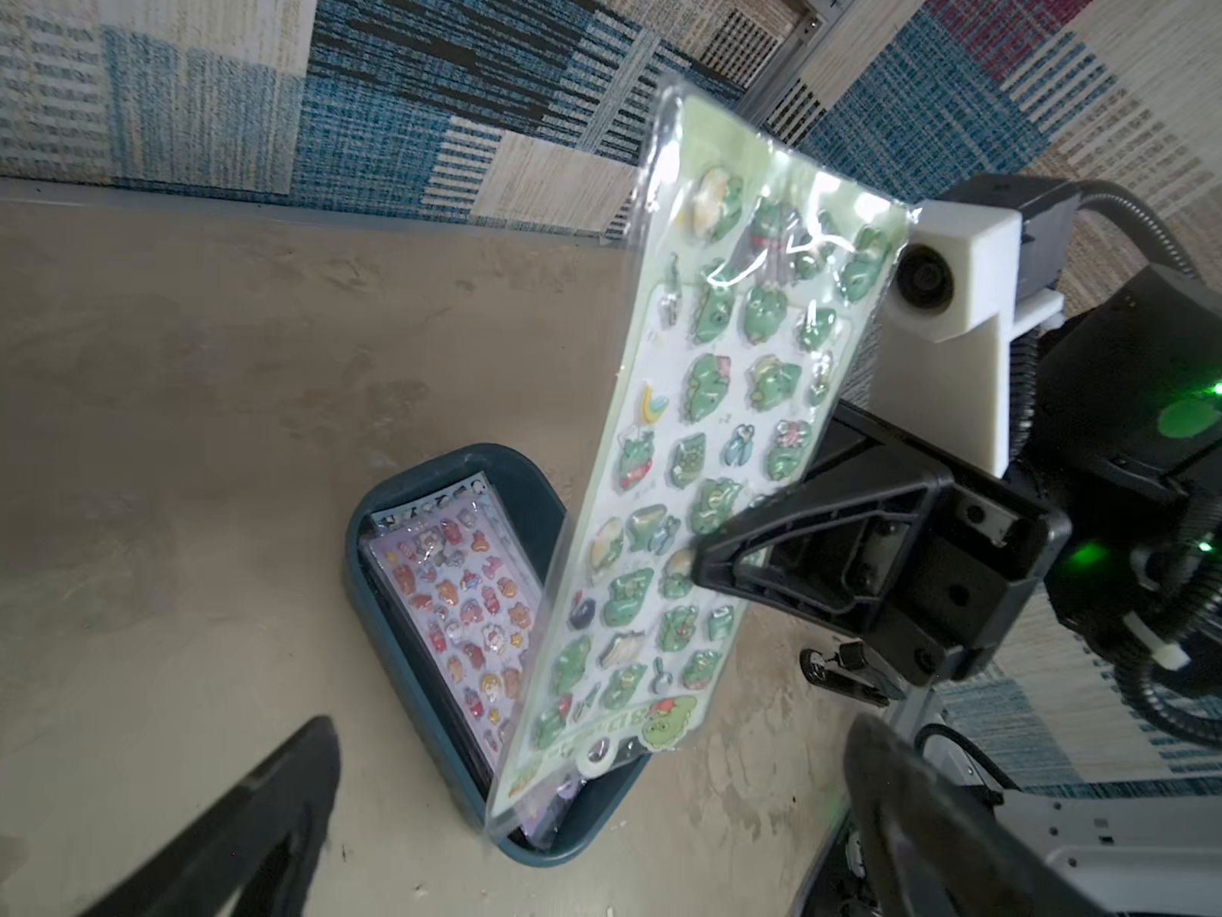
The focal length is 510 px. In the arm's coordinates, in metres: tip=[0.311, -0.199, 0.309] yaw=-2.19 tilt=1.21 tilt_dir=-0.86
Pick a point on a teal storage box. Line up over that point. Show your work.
Teal storage box: pixel (362, 578)
Spot straight below the gripper: (322, 834)
Offset right in the picture ≈ -0.022 m (measured in the arm's xy plane; from this camera angle, the point appears right of the landing spot)
Offset up in the picture ≈ 0.117 m
Picture right, in the arm's axes = (cos(yaw), sin(yaw)) = (cos(-2.19), sin(-2.19)) = (-0.580, -0.814)
Picture up, in the arm's axes = (-sin(yaw), cos(yaw)) = (0.814, -0.580)
Move = offset right * picture right + offset up * picture up = -0.022 * (-0.580, -0.814) + 0.117 * (0.814, -0.580) = (0.108, -0.050) m
Target = tip + move = (0.311, -0.199) + (0.108, -0.050) = (0.419, -0.249) m
Length of the move = sqrt(0.108^2 + (-0.050)^2) = 0.119 m
Lined up before moving (within 0.02 m)? 0.119 >= 0.02, so no
